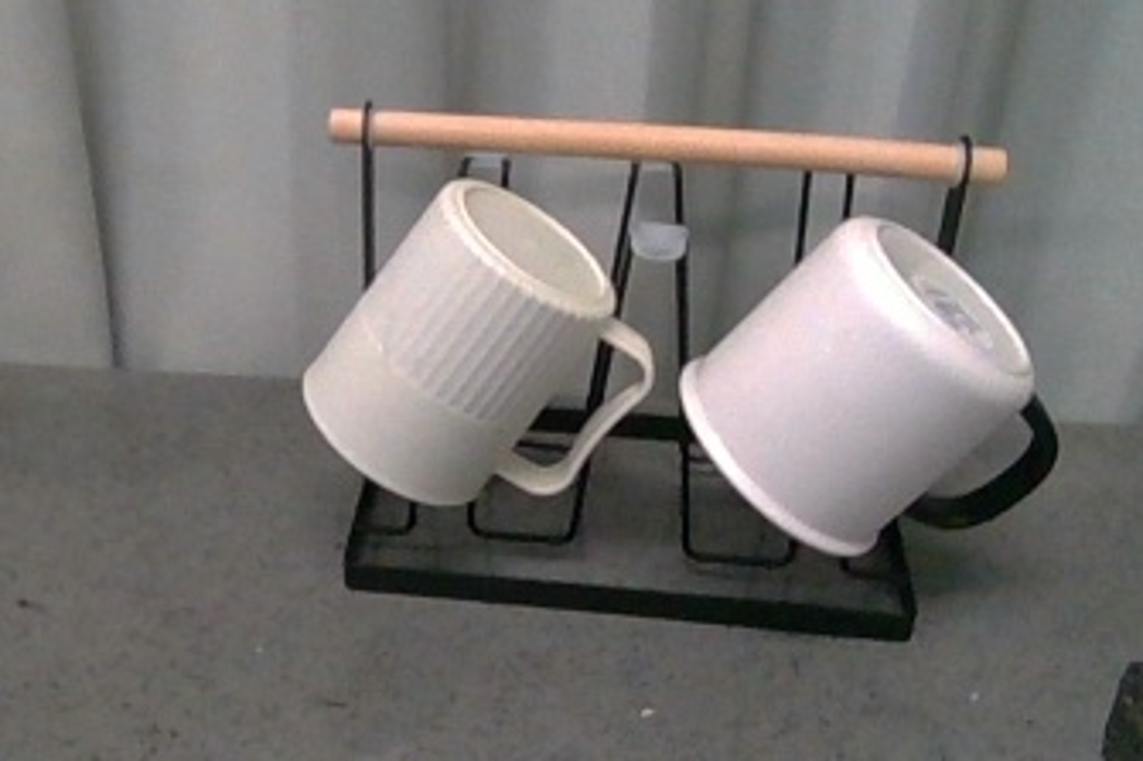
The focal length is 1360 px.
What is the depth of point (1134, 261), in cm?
62.7
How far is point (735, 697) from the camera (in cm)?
49.7
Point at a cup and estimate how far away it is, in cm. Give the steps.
Pixel: (489, 308)
Edge pixels: (393, 488), (579, 244)
Size in the image = √((579 - 393)² + (488 - 244)²) = 307 px
Physical size ≈ 11.1 cm
Distance from the camera = focal length · physical size / size in the image = 1360 · 11.1 / 307 = 49.2 cm
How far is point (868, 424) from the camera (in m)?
0.449
